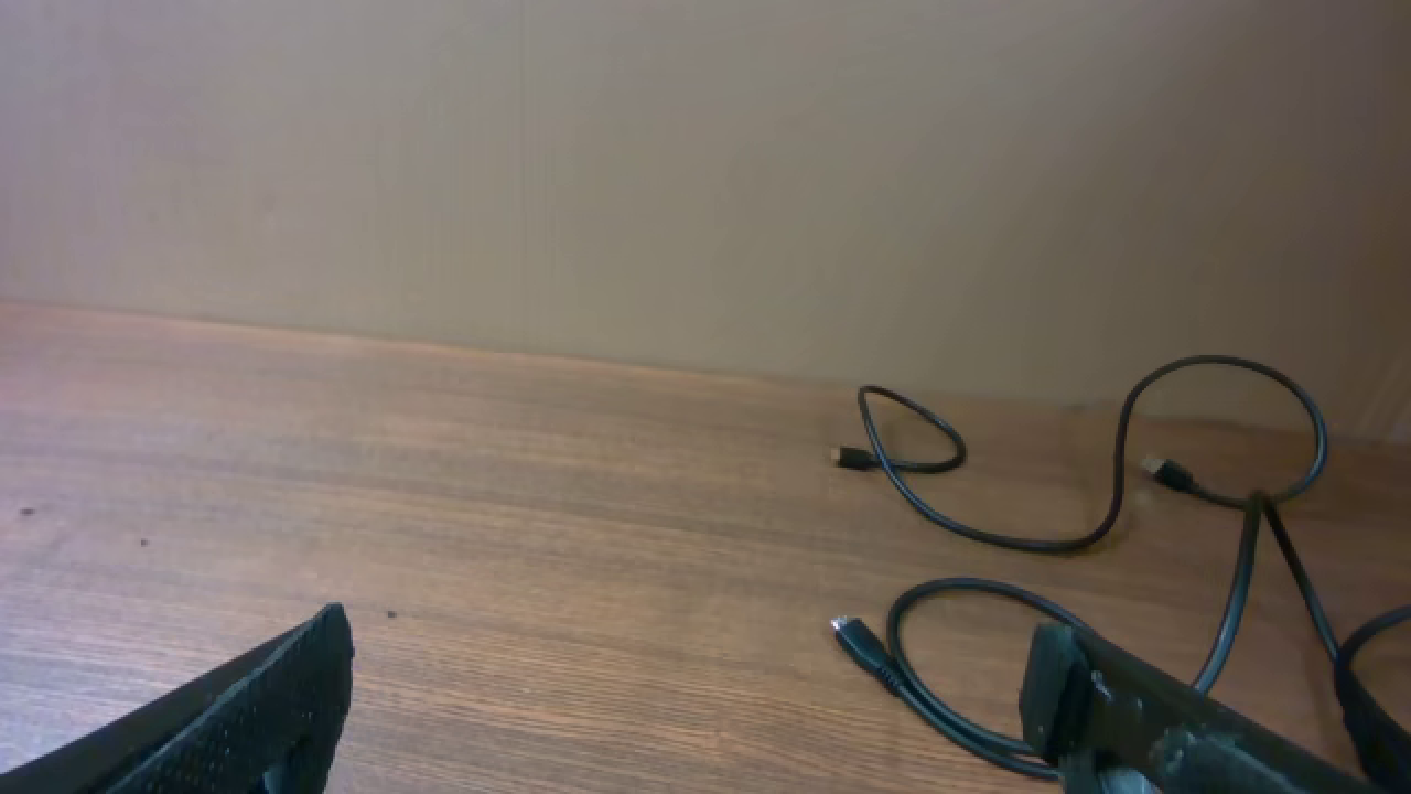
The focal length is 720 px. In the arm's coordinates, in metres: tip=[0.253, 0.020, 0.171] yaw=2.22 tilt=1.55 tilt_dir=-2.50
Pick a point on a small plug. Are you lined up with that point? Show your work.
Small plug: at (865, 647)
Going straight down, the gripper lands: below the image
Offset right in the image ~ 0.091 m
Offset up in the image ~ 0.184 m
Image right, in the arm's axes = (cos(yaw), sin(yaw)) = (cos(2.22), sin(2.22)) = (-0.605, 0.797)
Image up, in the arm's axes = (-sin(yaw), cos(yaw)) = (-0.797, -0.605)
Move = offset right * image right + offset up * image up = 0.091 * (-0.605, 0.797) + 0.184 * (-0.797, -0.605) = (-0.202, -0.039) m
New position = tip + move = (0.253, 0.020) + (-0.202, -0.039) = (0.051, -0.019) m
Distance to move = sqrt((-0.202)**2 + (-0.039)**2) = 0.206 m
Lined up (within 0.02 m)? 0.206 >= 0.02, so no
